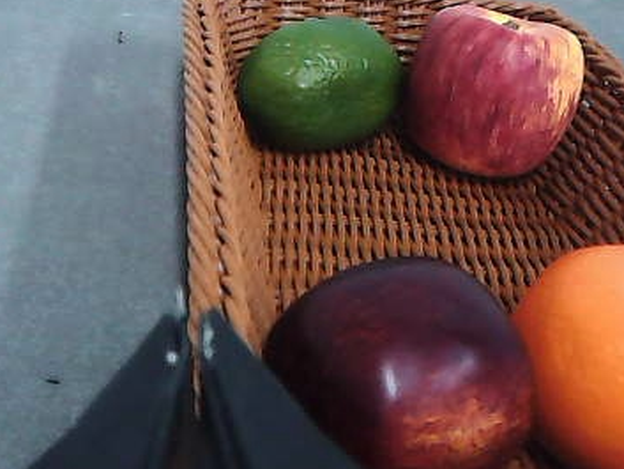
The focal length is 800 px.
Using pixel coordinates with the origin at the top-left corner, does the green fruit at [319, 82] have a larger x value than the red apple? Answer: no
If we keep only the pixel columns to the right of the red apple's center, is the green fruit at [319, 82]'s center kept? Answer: no
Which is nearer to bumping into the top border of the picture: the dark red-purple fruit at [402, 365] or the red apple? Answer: the red apple
